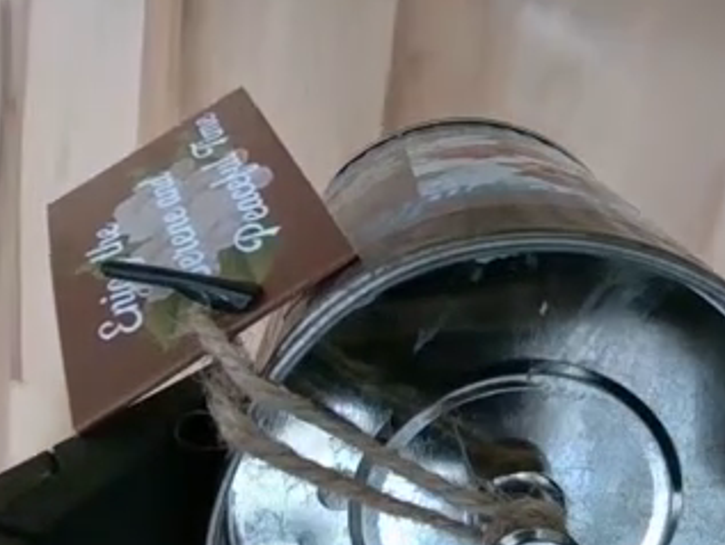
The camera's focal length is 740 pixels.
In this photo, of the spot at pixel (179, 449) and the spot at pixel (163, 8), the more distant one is the spot at pixel (163, 8).
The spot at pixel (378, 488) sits 0.082 m from the camera.
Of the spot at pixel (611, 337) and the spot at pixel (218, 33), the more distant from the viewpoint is the spot at pixel (218, 33).
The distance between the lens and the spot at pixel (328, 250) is 0.082 m.
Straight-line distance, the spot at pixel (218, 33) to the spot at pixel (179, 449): 0.224 m.
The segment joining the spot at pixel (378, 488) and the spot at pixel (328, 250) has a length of 0.027 m.
